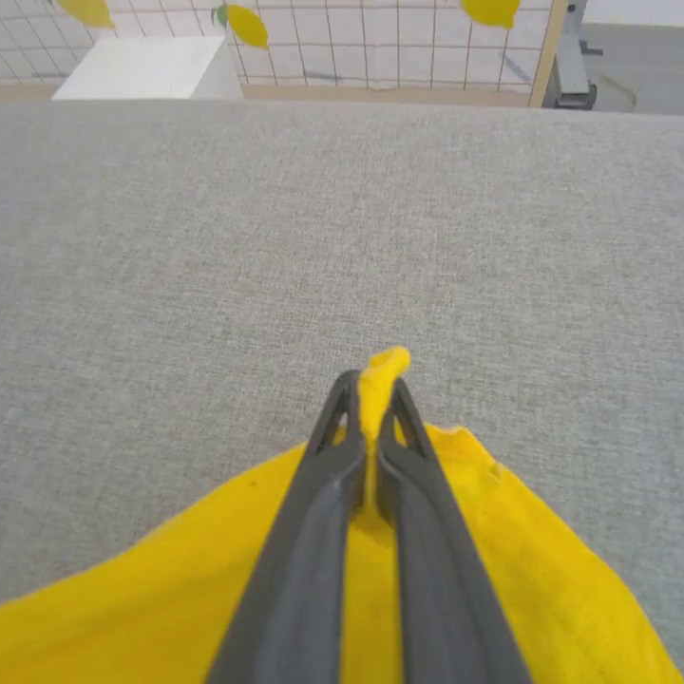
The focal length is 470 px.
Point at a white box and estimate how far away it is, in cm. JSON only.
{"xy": [146, 71], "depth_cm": 66.4}
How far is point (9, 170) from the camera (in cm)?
22.3
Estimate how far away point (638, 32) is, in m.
0.727
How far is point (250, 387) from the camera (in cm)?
14.7
